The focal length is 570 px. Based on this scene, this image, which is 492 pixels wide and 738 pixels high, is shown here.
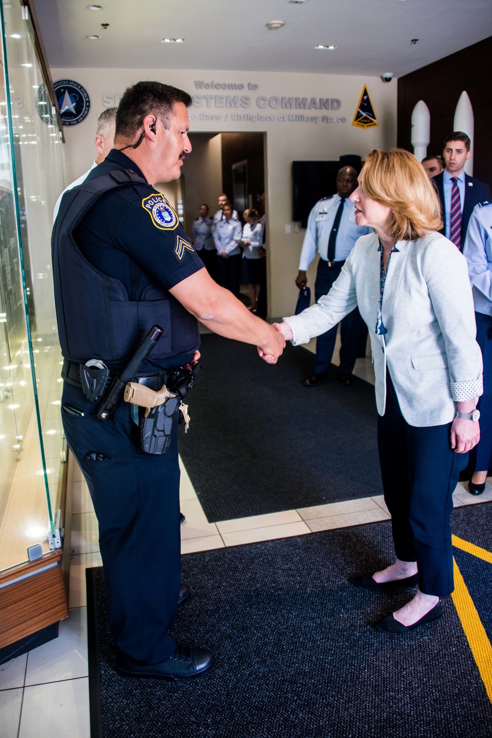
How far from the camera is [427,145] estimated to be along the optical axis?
281 inches

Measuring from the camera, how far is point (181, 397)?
163 cm

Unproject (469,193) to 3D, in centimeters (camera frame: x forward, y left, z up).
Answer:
(341, -133, 105)

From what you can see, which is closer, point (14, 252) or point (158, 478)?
point (158, 478)

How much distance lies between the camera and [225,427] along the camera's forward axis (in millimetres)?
4039

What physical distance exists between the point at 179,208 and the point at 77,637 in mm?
12570

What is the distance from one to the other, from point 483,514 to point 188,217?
12.2 m

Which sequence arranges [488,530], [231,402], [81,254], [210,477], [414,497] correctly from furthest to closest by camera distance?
[231,402]
[210,477]
[488,530]
[414,497]
[81,254]

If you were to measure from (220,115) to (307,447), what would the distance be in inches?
223

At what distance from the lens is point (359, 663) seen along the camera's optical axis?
5.96 feet

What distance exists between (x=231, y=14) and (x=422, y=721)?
5798mm

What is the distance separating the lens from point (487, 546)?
8.00 ft

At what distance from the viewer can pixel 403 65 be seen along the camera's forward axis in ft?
24.6

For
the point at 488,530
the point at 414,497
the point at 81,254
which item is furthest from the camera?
the point at 488,530

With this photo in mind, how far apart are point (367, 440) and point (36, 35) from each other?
3.12 metres

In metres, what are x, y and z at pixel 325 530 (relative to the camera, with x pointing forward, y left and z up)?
(2.64, -0.37, -0.74)

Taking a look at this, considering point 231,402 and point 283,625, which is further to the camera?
point 231,402

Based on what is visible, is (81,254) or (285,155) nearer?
(81,254)

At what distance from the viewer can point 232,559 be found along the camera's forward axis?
2.42 metres

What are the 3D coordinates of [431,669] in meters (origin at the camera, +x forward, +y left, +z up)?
(1.79, -0.58, -0.94)

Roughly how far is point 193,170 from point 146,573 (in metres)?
13.1

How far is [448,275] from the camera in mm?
1660

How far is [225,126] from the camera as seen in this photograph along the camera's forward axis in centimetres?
770
